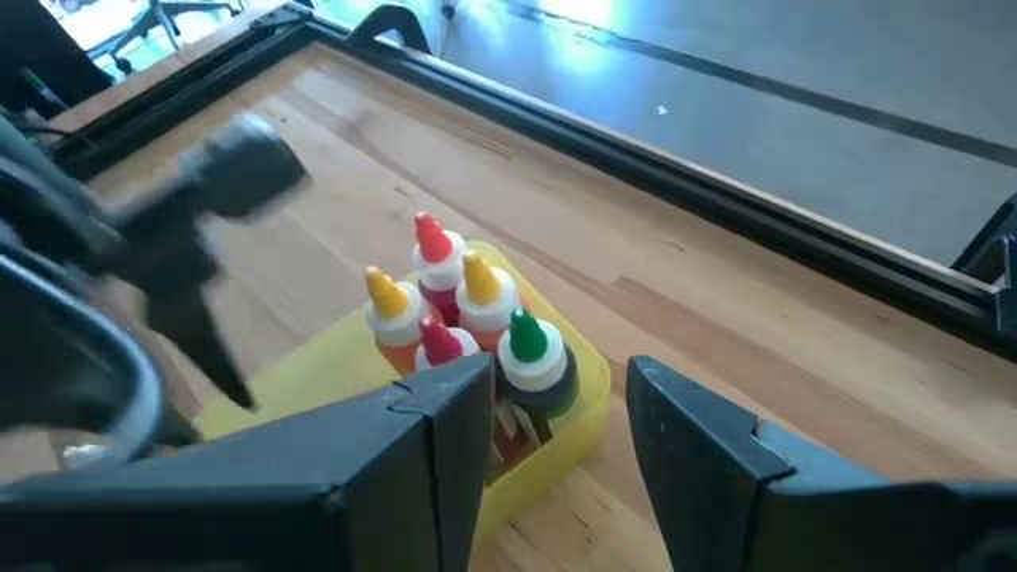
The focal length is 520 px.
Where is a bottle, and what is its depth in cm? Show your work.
Pixel: (398, 309)
Edges: (376, 347), (408, 283)
Span in pixels = √((408 − 376)² + (347 − 283)²) = 72 px
Actual span ≈ 3.4 cm
Depth = focal length × actual span / span in pixels = 520 × 3.4 / 72 = 24.6 cm
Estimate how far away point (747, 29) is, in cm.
192.2
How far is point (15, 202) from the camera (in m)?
0.152
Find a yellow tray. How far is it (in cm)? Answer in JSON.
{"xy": [320, 382], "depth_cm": 32.4}
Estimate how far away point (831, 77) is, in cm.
168.3
